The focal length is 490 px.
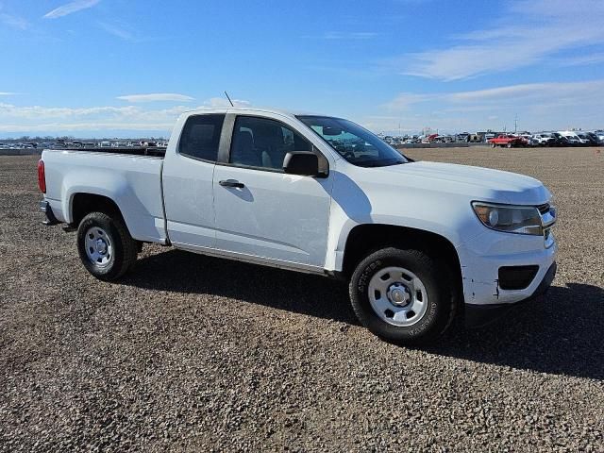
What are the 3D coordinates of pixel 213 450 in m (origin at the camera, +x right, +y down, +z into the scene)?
(-0.51, 1.29, 2.82)

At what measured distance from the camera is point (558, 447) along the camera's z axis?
2.82 metres

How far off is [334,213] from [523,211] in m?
1.51

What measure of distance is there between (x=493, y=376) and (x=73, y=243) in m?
6.68

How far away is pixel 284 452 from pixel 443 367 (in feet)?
5.11

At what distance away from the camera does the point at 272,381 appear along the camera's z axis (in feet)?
11.7

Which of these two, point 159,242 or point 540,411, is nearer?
point 540,411

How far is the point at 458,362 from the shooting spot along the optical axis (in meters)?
3.86

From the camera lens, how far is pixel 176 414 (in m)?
3.16

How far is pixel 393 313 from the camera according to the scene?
4199mm

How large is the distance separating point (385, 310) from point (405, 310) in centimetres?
18

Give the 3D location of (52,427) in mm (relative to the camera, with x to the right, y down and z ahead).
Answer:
(-1540, 1237, 3029)

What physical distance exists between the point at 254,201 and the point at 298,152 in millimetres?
743

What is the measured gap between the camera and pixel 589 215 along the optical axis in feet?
33.1

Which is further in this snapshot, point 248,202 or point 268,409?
point 248,202

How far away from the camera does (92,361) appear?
3.88 meters

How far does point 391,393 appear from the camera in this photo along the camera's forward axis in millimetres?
3410

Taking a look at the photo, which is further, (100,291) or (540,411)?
(100,291)

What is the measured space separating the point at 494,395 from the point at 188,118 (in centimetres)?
395

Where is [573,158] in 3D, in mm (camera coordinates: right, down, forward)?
(18645, -4702, 33750)

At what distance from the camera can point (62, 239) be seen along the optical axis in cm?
821

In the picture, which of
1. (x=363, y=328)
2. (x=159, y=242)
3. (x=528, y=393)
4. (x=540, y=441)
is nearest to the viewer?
(x=540, y=441)

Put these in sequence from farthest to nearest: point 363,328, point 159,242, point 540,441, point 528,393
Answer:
1. point 159,242
2. point 363,328
3. point 528,393
4. point 540,441
